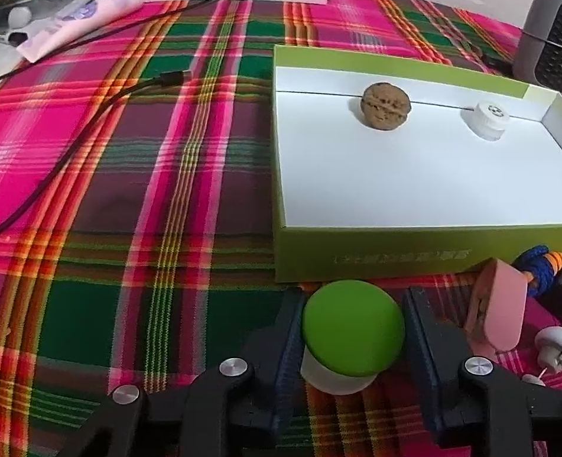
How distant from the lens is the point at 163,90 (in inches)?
9.10

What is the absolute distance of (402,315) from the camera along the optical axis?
10.9cm

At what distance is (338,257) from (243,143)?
99 mm

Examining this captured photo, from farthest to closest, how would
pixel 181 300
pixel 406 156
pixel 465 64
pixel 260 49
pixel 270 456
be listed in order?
1. pixel 465 64
2. pixel 260 49
3. pixel 406 156
4. pixel 181 300
5. pixel 270 456

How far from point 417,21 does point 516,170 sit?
0.276 m

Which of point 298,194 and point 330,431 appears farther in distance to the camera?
point 298,194

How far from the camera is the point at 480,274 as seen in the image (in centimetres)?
14.6

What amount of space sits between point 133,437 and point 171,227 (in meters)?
0.113

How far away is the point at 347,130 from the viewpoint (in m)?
0.212

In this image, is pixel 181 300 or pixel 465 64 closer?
pixel 181 300

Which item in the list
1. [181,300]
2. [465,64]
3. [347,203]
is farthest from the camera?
[465,64]

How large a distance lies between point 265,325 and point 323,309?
38 mm

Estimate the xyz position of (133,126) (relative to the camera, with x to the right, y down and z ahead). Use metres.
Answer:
(-0.094, -0.060, 0.207)

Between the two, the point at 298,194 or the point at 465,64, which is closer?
the point at 298,194

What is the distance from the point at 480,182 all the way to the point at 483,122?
0.054 metres

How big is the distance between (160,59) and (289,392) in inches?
10.40

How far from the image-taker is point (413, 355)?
9.0cm

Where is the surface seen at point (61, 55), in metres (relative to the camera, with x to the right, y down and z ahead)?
(-0.210, -0.148, 0.262)

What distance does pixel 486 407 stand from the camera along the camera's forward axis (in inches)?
2.38

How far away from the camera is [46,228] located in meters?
0.158

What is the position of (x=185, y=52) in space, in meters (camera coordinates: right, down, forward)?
(-0.084, -0.140, 0.266)

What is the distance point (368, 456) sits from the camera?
0.354 ft

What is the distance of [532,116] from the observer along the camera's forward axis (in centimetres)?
24.5
